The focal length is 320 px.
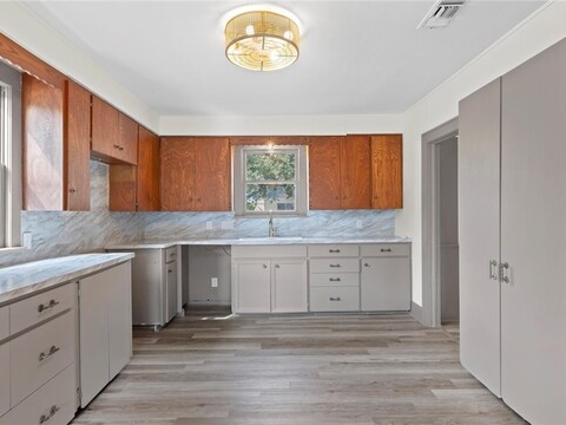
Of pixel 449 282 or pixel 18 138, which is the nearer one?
pixel 18 138

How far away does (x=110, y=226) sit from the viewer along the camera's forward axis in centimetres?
359

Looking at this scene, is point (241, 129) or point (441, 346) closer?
point (441, 346)

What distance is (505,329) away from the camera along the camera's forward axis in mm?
2010

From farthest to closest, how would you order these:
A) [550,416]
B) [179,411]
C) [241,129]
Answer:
[241,129] → [179,411] → [550,416]

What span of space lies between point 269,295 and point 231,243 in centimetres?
79

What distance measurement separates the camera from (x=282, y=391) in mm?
2283

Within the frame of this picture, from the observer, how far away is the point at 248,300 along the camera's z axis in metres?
3.88

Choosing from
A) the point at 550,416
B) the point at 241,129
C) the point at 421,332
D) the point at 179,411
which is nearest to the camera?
the point at 550,416

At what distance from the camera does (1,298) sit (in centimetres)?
140

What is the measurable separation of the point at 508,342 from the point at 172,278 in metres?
3.26

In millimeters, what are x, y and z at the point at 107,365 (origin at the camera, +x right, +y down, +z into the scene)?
(-1280, 1115, 2301)

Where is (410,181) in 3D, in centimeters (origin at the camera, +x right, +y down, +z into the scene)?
(159, -39, 395)

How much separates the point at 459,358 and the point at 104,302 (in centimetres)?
292

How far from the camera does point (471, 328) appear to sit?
2.38 metres

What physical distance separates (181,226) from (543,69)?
4.05 metres

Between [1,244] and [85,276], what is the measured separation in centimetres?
71

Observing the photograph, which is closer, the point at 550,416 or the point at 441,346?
the point at 550,416

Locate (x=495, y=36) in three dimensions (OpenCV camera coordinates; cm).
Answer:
(155, -128, 230)

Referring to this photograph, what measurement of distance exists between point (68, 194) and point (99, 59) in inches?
46.0

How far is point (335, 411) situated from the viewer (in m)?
2.05

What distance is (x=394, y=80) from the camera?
10.2 feet

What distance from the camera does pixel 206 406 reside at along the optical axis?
211 centimetres
